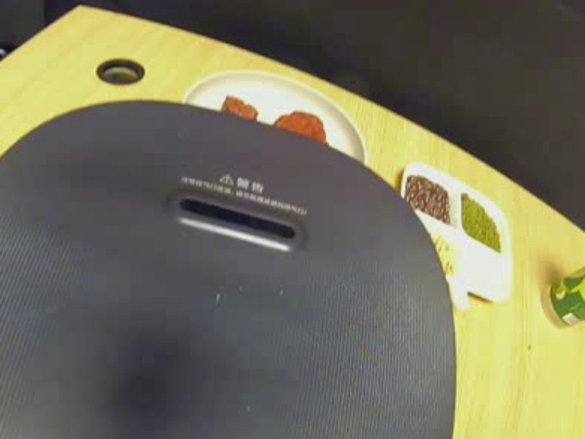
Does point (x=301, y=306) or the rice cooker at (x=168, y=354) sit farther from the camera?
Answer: Point (x=301, y=306).
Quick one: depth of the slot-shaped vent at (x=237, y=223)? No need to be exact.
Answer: 19 centimeters.
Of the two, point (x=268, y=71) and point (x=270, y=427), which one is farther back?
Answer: Point (x=268, y=71).
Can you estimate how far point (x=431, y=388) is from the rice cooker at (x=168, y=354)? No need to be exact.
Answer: 11 centimeters.
